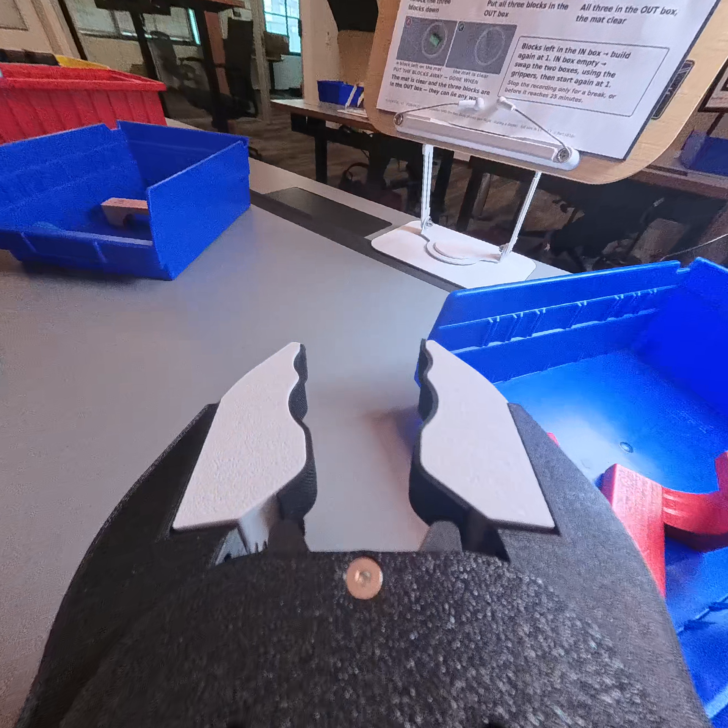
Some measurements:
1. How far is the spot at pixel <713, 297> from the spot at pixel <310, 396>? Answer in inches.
14.9 inches
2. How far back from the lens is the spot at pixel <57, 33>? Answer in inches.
160.1 inches
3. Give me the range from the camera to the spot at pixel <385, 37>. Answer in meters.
0.363 meters
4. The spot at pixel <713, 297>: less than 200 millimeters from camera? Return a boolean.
False
